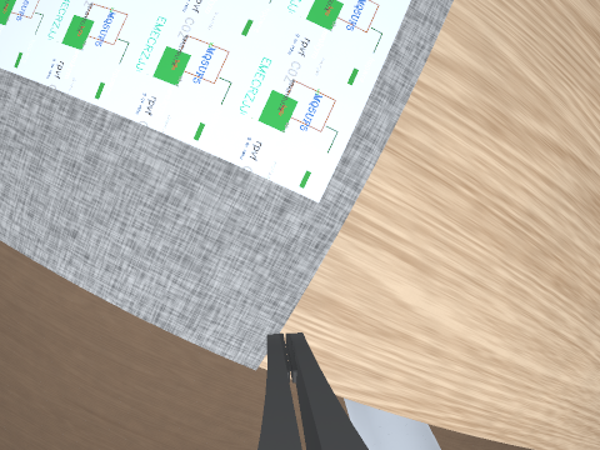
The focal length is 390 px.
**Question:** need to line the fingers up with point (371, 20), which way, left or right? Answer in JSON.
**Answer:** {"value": "right"}

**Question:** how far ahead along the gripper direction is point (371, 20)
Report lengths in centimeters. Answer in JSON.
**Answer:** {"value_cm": 11.8}

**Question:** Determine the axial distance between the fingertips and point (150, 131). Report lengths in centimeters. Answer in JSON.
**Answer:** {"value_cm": 12.3}

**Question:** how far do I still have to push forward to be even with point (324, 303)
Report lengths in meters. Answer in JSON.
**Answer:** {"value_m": 0.123}

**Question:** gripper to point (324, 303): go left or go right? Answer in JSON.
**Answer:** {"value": "right"}

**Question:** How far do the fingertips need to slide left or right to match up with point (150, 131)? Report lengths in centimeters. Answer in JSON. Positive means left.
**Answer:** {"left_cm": 7.3}

